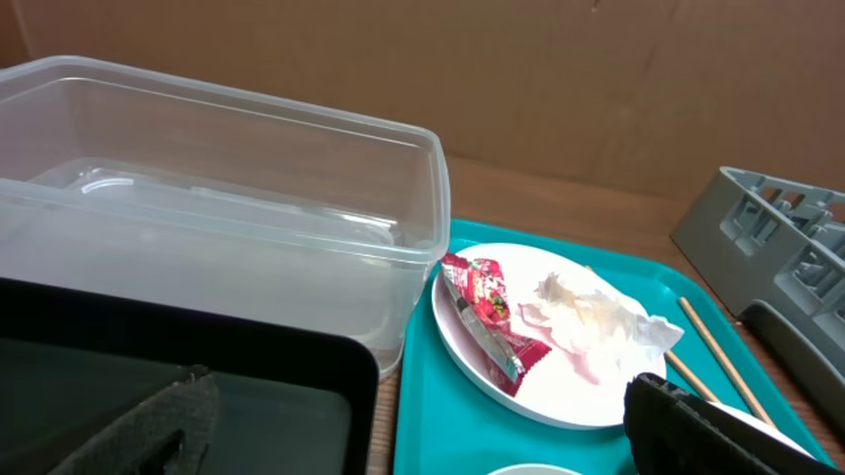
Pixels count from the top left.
The left/right displacement of the teal tray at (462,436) relative to the tool tip is 24 mm right.
The teal tray lies at roughly 262 mm from the camera.
